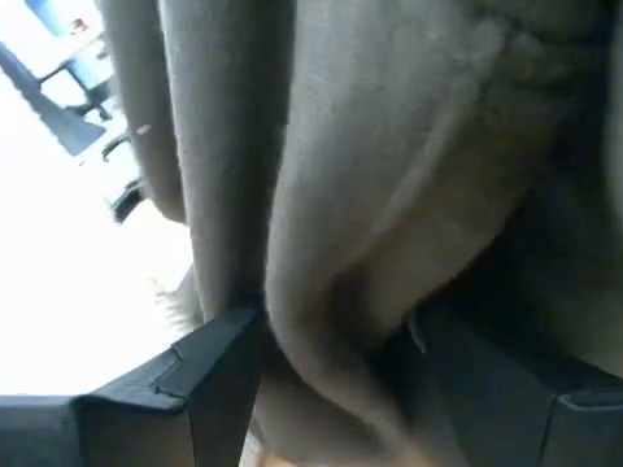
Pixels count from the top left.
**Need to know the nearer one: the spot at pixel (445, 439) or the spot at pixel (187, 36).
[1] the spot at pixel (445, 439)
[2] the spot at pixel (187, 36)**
2

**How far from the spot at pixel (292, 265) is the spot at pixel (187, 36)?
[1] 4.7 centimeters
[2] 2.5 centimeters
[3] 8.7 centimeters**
1

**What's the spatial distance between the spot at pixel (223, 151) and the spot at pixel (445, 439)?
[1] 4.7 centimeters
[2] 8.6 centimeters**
2

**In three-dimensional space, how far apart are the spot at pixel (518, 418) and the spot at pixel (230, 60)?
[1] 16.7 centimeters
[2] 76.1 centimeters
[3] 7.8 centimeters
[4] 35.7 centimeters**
3

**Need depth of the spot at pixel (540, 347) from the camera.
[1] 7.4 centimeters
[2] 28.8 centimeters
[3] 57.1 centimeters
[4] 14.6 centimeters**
1

